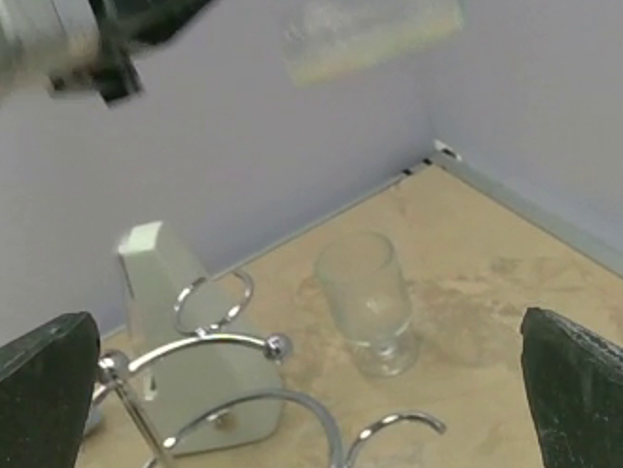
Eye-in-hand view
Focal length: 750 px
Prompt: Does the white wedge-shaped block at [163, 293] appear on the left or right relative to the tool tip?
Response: left

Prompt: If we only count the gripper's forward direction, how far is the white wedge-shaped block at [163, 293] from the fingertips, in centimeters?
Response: roughly 24.3 cm

